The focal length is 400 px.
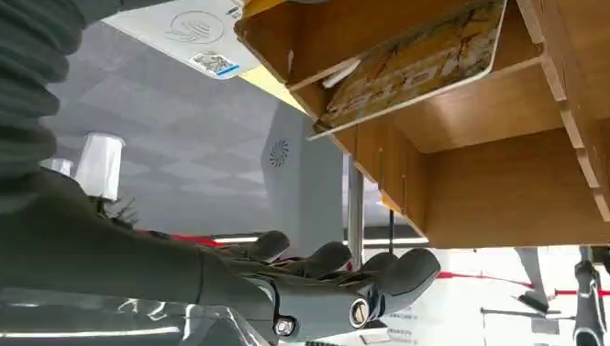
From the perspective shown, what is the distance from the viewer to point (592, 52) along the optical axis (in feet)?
0.541

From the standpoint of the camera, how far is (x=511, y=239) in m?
0.205

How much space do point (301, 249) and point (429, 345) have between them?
4736mm

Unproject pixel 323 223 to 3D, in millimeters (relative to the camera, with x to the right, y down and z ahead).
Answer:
(57, 153, 1208)

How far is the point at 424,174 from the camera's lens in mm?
252

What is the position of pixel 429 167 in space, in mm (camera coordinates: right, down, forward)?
(81, -4, 253)

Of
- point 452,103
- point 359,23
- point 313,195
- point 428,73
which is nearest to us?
point 428,73

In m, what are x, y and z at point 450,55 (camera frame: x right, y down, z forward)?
(0.039, -0.031, 0.104)

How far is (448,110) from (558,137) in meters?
0.059

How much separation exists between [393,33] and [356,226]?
1.424m

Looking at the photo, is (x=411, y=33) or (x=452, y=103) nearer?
(x=411, y=33)

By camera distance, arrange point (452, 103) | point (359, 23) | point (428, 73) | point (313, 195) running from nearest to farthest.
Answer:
1. point (428, 73)
2. point (359, 23)
3. point (452, 103)
4. point (313, 195)

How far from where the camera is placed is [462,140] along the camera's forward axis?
0.773ft

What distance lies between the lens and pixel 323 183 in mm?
1245

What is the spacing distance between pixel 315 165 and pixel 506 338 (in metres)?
5.268

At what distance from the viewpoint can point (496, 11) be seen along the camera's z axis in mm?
108

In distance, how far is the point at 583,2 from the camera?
148 millimetres

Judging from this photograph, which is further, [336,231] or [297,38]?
[336,231]

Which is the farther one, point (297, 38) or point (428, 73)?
point (297, 38)

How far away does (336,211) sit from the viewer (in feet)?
4.110

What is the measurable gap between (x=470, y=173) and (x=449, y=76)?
0.154 metres

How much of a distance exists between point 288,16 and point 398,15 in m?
0.058

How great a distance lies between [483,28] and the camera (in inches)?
4.10
